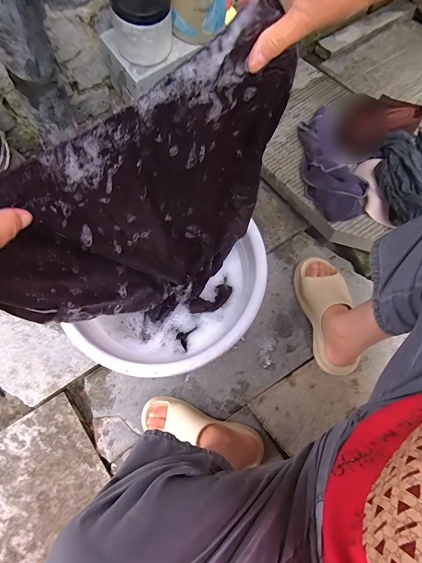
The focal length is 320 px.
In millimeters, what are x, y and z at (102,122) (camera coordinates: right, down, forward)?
(-83, -120, 254)

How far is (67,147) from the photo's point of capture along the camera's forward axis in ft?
0.814

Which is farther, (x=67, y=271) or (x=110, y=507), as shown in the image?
(x=67, y=271)

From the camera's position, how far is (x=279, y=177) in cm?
74.9

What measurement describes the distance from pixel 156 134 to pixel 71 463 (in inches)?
25.05

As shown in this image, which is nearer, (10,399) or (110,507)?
(110,507)

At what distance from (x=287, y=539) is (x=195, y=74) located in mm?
435

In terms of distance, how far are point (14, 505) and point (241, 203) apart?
0.712m

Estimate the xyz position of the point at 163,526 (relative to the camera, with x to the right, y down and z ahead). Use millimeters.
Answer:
(-37, 192, 235)

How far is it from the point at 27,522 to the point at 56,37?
0.864 m

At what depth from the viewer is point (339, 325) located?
0.595 metres

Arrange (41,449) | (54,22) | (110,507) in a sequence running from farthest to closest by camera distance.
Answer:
(41,449), (54,22), (110,507)

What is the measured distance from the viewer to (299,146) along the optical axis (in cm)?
76.6

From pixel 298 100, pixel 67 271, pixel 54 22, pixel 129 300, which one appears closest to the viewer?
pixel 67 271

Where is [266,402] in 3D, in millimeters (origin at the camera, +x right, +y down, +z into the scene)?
(117, 256, 664)

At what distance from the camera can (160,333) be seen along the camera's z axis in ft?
2.030

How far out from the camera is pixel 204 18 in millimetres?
542

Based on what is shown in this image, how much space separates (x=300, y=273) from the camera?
70.1 cm

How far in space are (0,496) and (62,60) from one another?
32.16 inches

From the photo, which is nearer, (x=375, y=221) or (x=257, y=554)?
(x=257, y=554)

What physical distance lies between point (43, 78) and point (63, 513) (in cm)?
76.2

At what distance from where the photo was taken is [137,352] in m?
0.599

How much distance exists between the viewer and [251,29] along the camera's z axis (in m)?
0.293
